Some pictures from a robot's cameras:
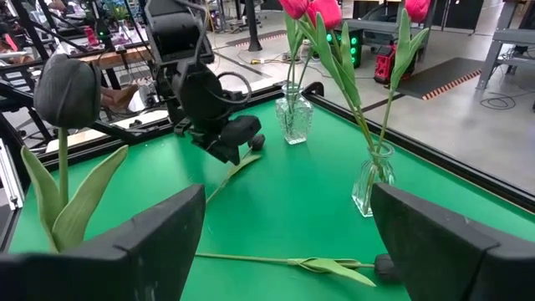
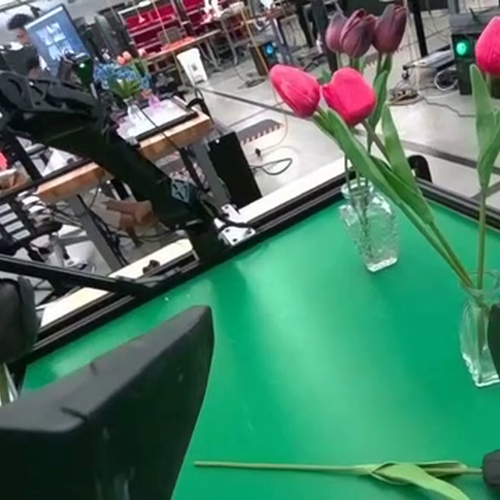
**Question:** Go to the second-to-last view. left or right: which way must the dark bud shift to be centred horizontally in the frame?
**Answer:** Right

